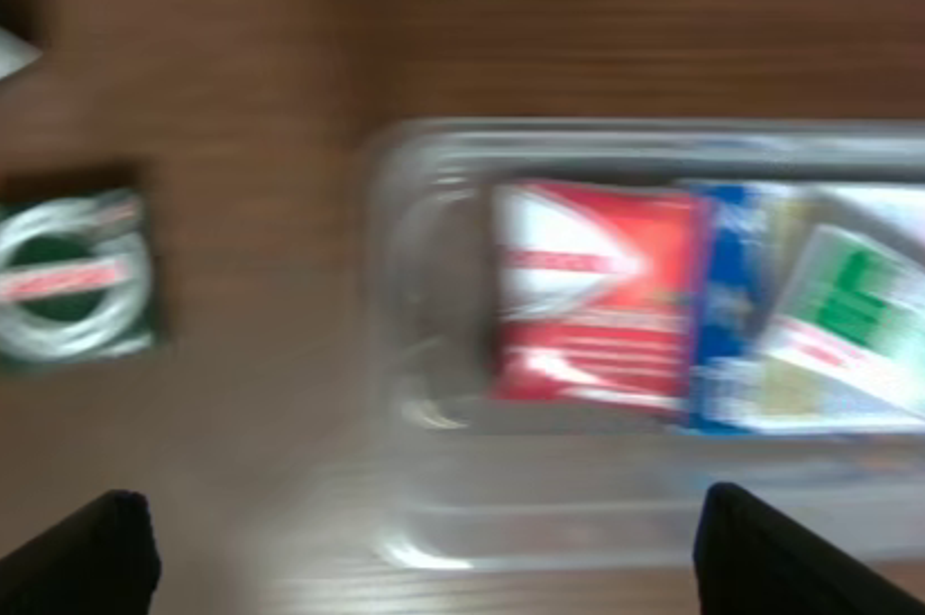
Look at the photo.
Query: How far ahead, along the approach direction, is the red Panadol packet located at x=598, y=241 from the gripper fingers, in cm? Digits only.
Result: 16.6
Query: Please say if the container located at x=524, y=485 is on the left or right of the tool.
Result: right
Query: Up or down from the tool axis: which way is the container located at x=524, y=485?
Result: down
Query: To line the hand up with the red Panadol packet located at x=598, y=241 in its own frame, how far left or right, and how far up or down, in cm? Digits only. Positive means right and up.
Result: [+6.8, -3.4]
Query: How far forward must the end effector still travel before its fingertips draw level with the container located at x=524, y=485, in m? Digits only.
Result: 0.171
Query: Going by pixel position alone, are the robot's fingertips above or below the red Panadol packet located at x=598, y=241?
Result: below
